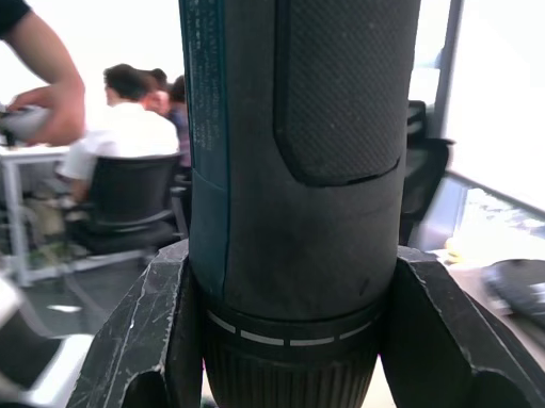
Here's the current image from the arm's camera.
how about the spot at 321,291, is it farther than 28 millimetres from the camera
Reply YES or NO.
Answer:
YES
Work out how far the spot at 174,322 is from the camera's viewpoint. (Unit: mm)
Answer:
64 millimetres
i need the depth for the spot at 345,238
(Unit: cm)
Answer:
6.7 centimetres
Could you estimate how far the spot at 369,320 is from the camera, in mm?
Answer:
77 millimetres
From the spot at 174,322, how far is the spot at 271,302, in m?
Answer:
0.016 metres
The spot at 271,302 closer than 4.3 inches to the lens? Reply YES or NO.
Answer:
YES
